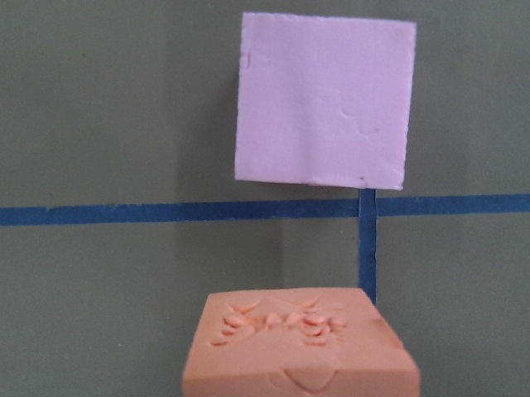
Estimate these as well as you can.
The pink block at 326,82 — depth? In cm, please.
Around 13.7 cm.
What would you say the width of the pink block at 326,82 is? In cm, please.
Around 6.1 cm.
